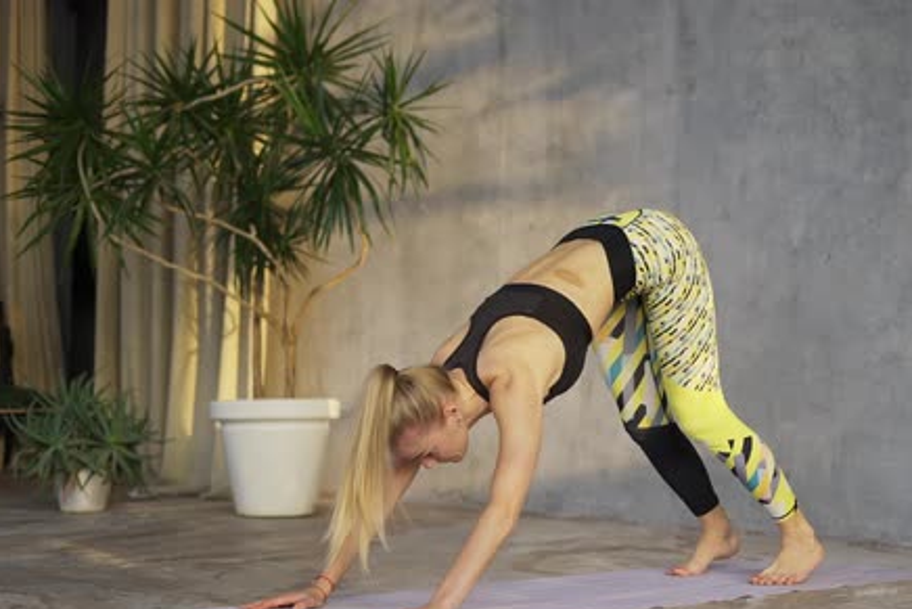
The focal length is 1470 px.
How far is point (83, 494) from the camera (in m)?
5.02
